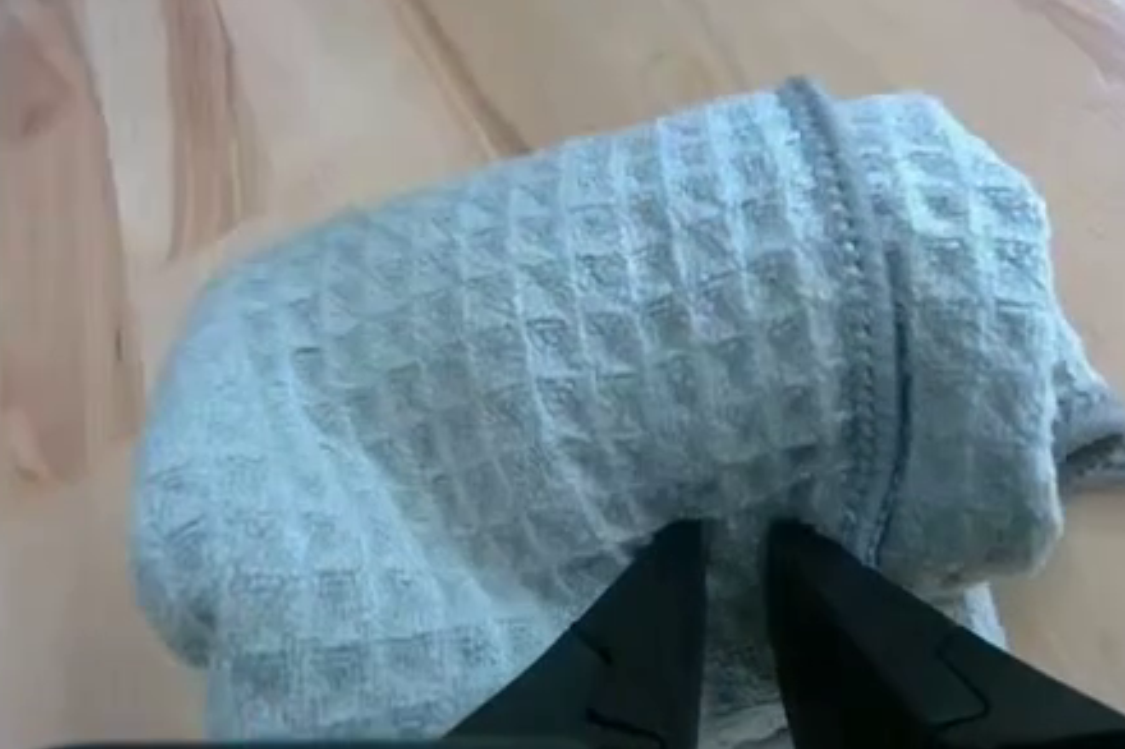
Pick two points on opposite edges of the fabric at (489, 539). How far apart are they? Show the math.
Physical span ≈ 11.8 cm
Edges: (172, 645), (1077, 343)
Span in pixels = √((1077 − 172)² + (645 − 343)²) = 954 px
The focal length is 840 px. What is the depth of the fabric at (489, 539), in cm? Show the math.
Distance = focal length × physical span / span in pixels = 840 × 11.8 / 954 = 10.4 cm
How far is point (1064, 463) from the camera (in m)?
0.118
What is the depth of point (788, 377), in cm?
9.7
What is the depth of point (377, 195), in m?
0.197
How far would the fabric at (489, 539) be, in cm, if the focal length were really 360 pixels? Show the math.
Distance = focal length × physical span / span in pixels = 360 × 11.8 / 954 = 4.5 cm
